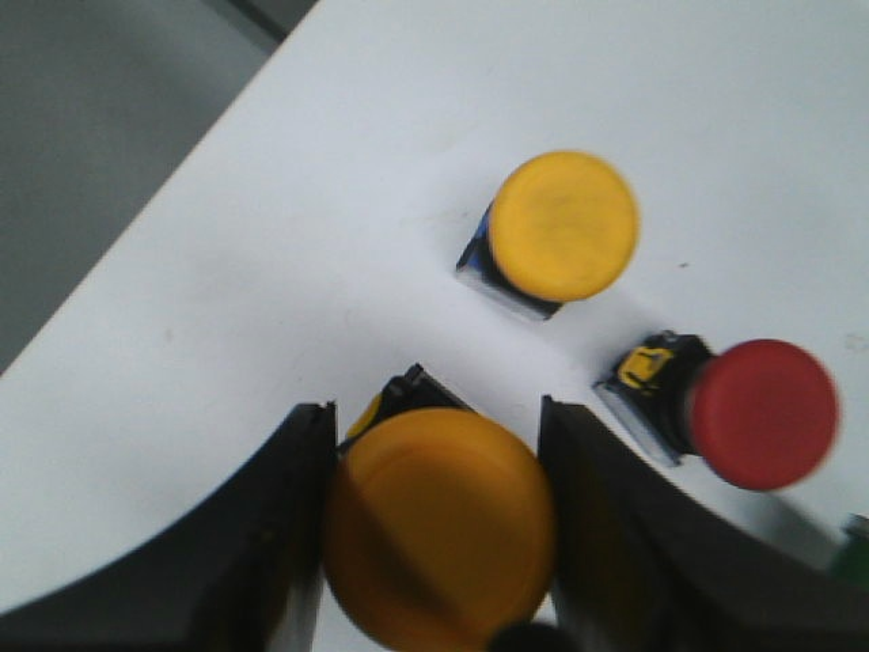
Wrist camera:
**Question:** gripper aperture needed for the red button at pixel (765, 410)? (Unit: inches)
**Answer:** Around 1.4 in.

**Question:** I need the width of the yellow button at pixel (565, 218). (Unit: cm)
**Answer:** Around 3.8 cm.

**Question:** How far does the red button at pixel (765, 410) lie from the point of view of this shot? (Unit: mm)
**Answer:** Around 162 mm.

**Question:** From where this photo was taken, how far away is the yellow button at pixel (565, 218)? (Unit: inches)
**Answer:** Around 6.5 in.

